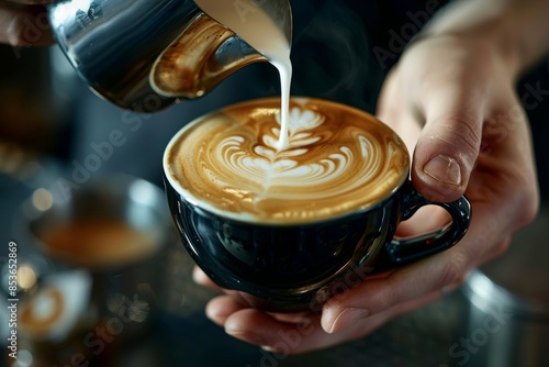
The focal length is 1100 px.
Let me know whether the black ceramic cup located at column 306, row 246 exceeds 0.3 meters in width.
No
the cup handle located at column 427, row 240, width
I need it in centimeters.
~3.0 centimeters
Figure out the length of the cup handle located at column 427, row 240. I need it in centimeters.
~4.7 centimeters
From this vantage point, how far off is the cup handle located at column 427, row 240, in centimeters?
~46.2 centimeters
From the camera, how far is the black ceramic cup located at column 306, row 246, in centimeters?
~41.9 centimeters
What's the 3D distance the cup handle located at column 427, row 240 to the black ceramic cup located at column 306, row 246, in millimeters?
~67 millimeters
